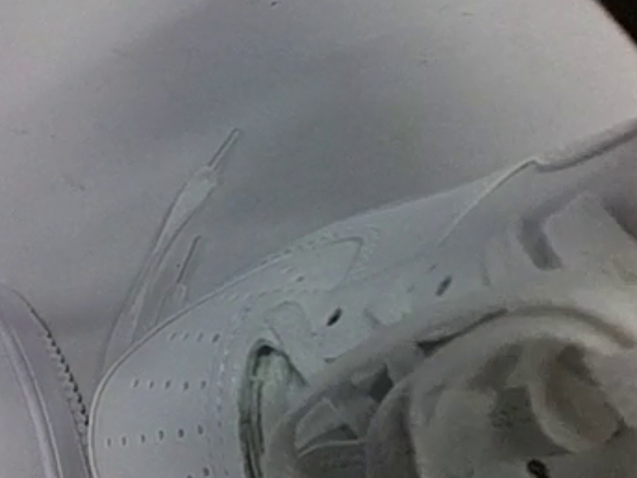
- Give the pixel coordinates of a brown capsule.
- I can't see the brown capsule here.
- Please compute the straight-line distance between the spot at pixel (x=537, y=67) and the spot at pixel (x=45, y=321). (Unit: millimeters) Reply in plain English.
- The distance of the spot at pixel (x=537, y=67) from the spot at pixel (x=45, y=321) is about 219 mm.
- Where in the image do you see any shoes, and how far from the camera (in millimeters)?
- (x=206, y=388), 130 mm
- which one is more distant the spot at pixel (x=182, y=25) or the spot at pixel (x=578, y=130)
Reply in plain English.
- Of the spot at pixel (x=182, y=25) and the spot at pixel (x=578, y=130), the more distant from the viewpoint is the spot at pixel (x=182, y=25).
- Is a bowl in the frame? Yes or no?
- no
